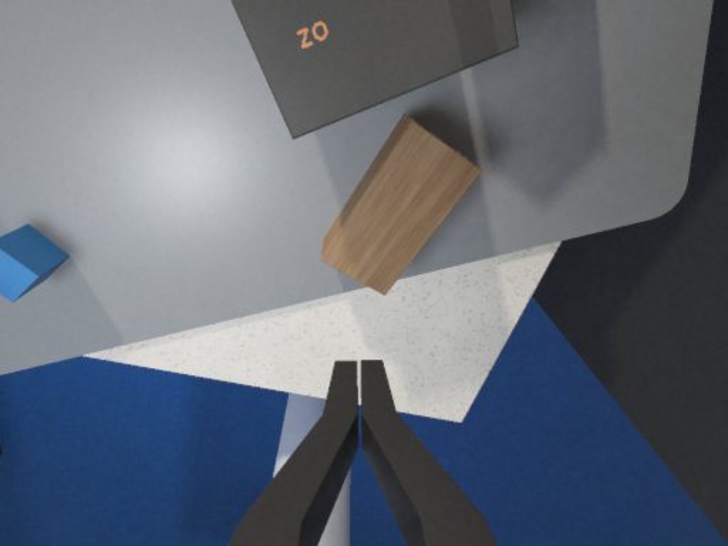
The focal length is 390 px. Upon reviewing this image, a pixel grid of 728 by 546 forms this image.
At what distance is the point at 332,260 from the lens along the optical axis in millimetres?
198

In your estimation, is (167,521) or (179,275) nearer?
(179,275)

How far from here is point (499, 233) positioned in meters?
0.227

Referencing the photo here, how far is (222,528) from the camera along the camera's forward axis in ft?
6.305

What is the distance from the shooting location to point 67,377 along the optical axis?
56.68 inches

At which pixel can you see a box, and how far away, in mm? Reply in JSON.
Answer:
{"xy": [366, 50], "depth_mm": 113}

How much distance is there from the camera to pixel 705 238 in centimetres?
35.5

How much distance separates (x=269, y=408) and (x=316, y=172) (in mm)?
1507

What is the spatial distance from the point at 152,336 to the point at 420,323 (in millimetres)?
178

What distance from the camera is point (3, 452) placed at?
162.2 centimetres

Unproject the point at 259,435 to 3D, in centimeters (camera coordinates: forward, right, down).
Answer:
(161.6, -43.9, 68.3)

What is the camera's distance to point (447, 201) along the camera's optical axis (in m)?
0.184

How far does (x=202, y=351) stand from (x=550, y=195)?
243mm

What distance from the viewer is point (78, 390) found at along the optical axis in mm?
1471

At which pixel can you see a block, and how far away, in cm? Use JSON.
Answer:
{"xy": [397, 205], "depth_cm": 18.5}

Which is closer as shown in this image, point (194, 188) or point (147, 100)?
point (147, 100)

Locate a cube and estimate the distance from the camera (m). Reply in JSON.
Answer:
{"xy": [26, 260], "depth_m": 0.203}

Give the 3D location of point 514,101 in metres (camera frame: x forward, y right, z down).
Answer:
(0.193, 0.075, -0.086)

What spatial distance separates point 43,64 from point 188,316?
0.147m

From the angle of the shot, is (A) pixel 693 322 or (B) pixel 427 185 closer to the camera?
(B) pixel 427 185
